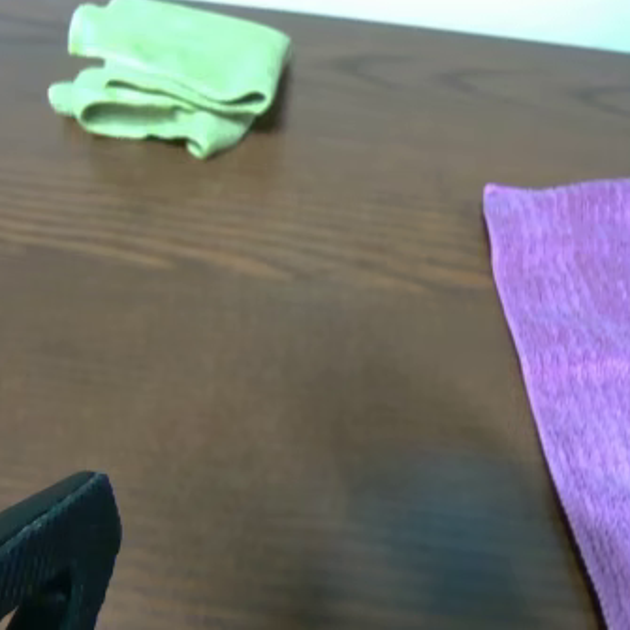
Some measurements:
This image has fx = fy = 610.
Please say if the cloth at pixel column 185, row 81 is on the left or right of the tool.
left
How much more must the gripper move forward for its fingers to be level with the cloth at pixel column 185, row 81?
12.7 in
